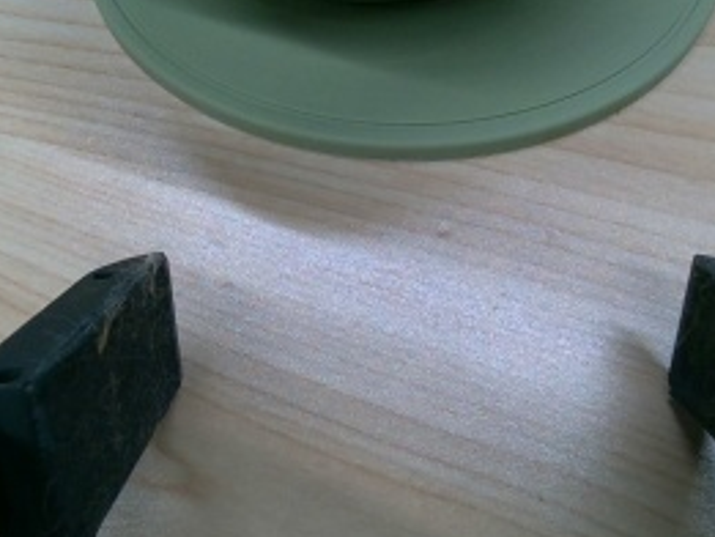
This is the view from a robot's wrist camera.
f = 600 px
- Say which is nearer to the lens: the point at (343, 69) or the point at (67, 297).
- The point at (67, 297)
- camera to the point at (352, 23) distance pls
- 131 mm
- Which is further into the scene, the point at (675, 1) or the point at (176, 409)?
- The point at (675, 1)
- Work out how far the point at (472, 102) is from the point at (97, 78).
- 82 mm
- how far away is the point at (472, 102) from the camera in this shot
- 121 mm
- Looking at this photo, what's the depth of the point at (97, 78)?
- 132 mm
- what is distance between the point at (675, 1) and the point at (352, 23)
- 74 mm
